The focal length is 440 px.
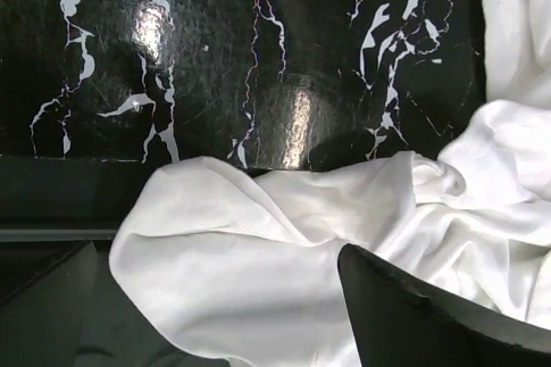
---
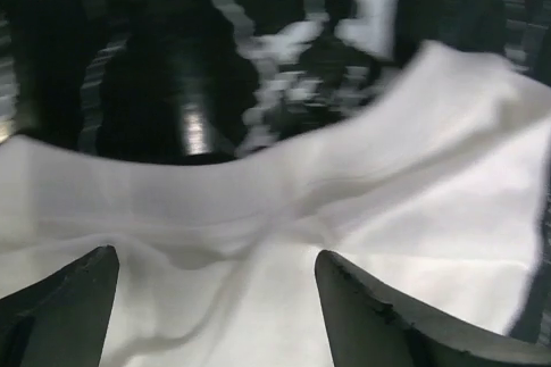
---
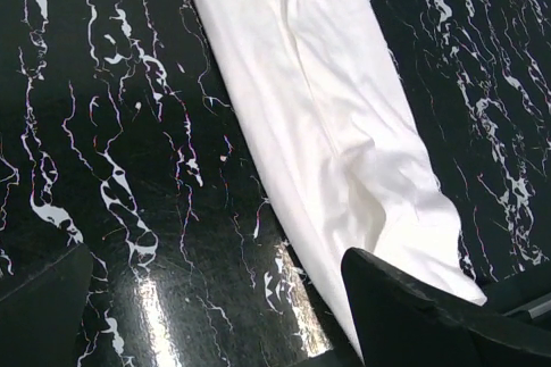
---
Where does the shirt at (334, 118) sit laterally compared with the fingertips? 11.8 cm to the right
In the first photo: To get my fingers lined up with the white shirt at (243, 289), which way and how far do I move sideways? 1.3 cm to the right
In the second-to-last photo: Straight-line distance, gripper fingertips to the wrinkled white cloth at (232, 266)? 1.3 cm
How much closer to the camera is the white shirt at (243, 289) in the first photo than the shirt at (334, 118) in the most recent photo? 22.6 cm
